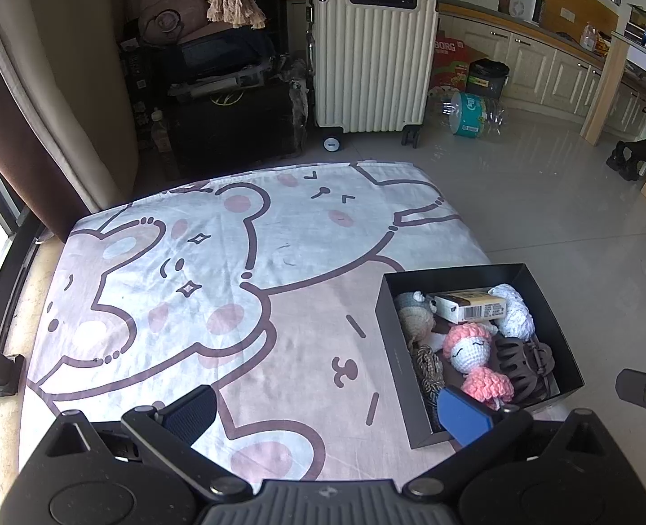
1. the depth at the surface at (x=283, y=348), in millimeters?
around 370 millimeters
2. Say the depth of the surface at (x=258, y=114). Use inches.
around 33.1 inches
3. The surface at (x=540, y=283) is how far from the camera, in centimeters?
around 67.5 centimeters
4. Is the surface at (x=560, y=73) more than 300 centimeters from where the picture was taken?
no
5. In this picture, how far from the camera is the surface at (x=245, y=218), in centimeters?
around 53.2 centimeters
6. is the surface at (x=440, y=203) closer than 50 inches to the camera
yes
